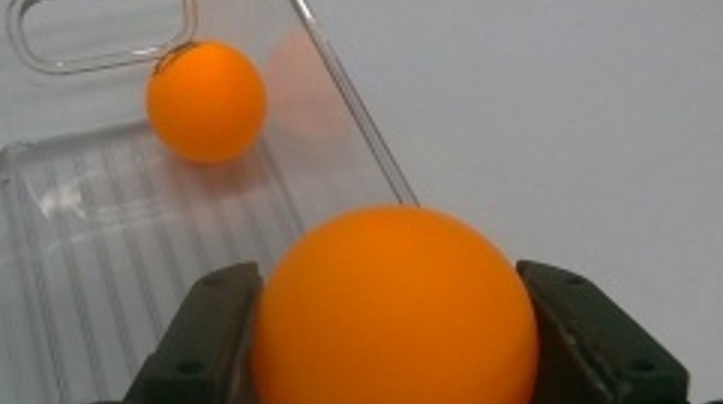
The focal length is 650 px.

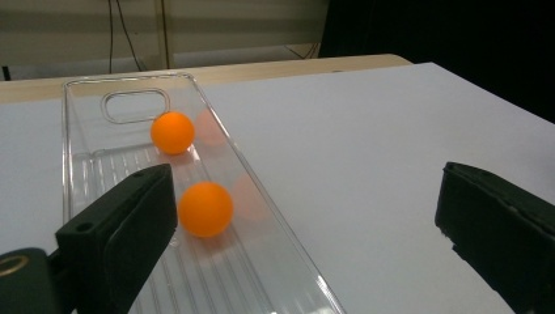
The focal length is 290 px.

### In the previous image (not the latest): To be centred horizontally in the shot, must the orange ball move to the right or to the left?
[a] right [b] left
[a]

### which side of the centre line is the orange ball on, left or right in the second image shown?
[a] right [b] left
[b]

